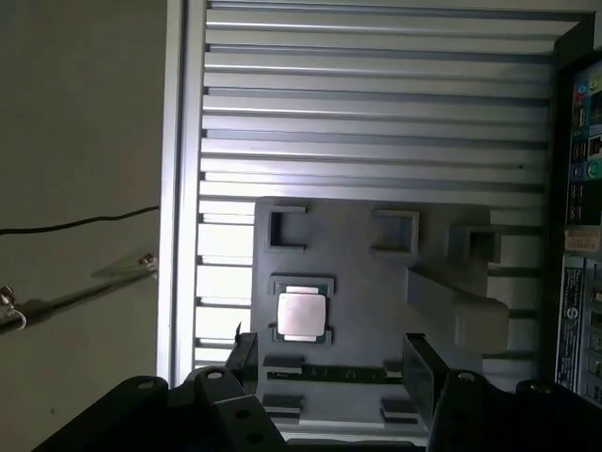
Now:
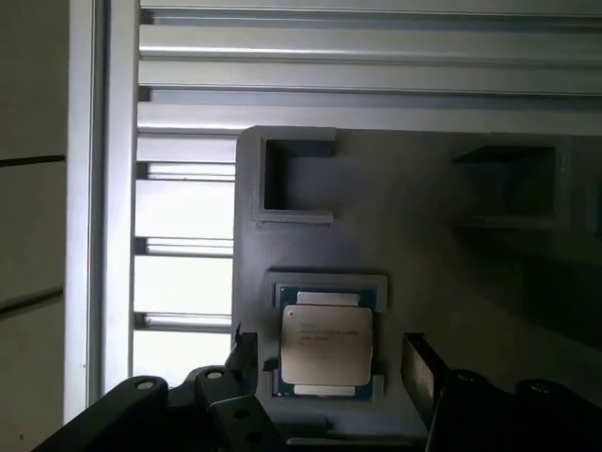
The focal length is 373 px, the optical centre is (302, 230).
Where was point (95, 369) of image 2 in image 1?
[172, 329]
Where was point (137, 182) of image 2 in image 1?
[199, 224]
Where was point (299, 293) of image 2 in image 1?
[287, 287]
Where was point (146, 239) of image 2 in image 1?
[203, 256]
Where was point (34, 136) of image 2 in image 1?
[66, 150]
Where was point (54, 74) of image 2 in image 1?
[84, 97]
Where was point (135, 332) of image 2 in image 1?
[197, 308]
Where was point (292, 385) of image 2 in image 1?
[283, 335]
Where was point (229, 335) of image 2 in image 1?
[248, 311]
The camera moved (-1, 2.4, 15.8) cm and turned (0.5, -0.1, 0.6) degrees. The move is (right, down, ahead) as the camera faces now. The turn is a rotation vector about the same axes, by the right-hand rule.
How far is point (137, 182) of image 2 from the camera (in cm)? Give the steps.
Same point in image 1: (199, 224)
Lens distortion: small
Without the rotation = (199, 224) rotated by (-0.5, 0.1, -0.6) degrees = (200, 228)
Disparity in x = 200 - 137 = 63 px
Pixels from centre = 200 - 302 = -102 px
Depth = (focal length * move right - pixels from centre * move ahead) / disparity = (373 * (-1) - (-102) * 15.8) / 63 = (-373 - (-1611.6)) / 63 = 1238.6 / 63 = 19.7 cm
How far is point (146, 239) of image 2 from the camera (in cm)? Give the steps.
Same point in image 1: (203, 256)
Lens distortion: small
Without the rotation = (203, 256) rotated by (-0.5, 0.1, -0.6) degrees = (204, 260)
Disparity in x = 204 - 146 = 58 px
Pixels from centre = 204 - 302 = -98 px
Depth = (focal length * move right - pixels from centre * move ahead) / disparity = (373 * (-1) - (-98) * 15.8) / 58 = (-373 - (-1548.4)) / 58 = 1175.4 / 58 = 20.3 cm
